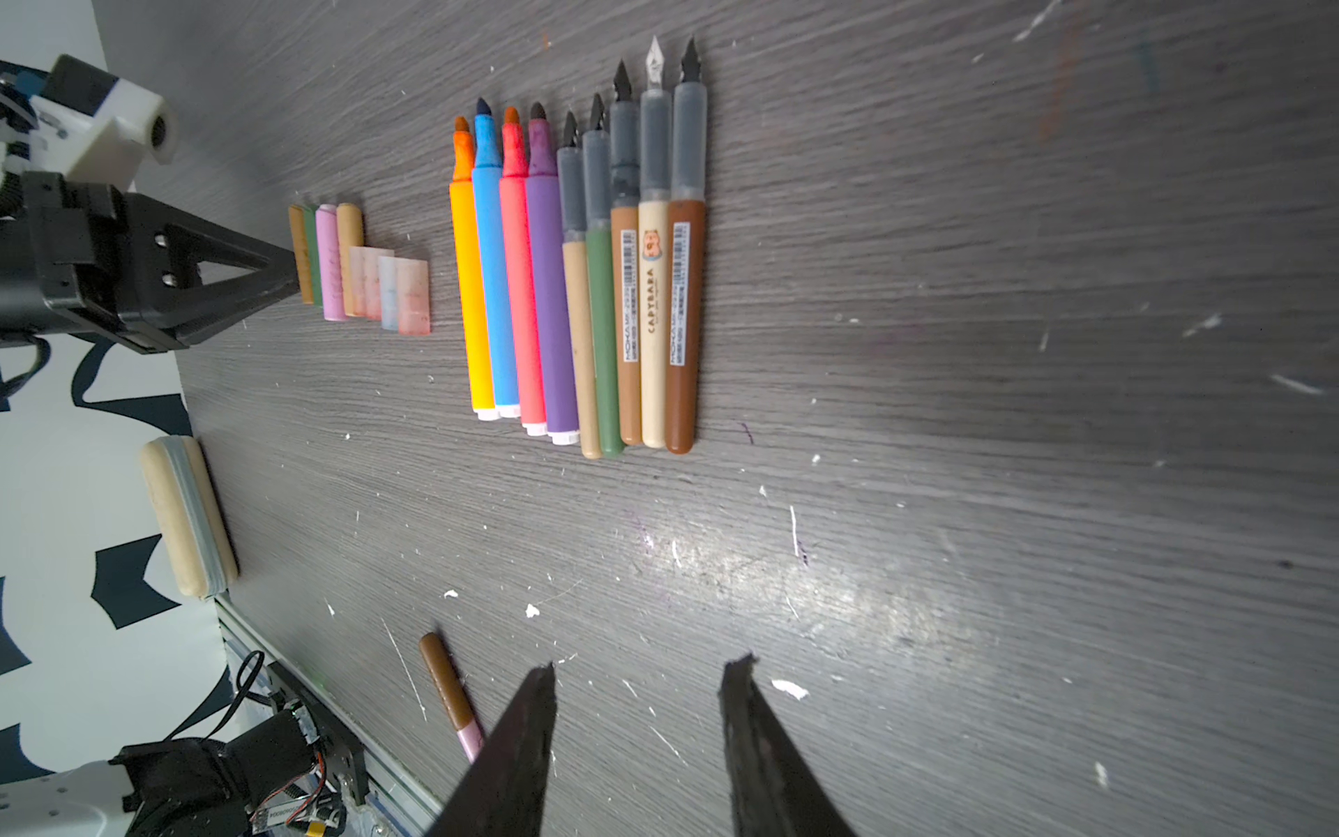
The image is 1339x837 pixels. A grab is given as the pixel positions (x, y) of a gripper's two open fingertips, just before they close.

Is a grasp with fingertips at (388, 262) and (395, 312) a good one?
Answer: No

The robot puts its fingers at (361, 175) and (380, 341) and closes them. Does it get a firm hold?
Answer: Yes

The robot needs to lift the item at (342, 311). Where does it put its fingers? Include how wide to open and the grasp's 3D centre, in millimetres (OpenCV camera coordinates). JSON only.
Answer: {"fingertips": [[379, 226], [388, 339]], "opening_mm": 58, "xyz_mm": [-146, -74, 265]}

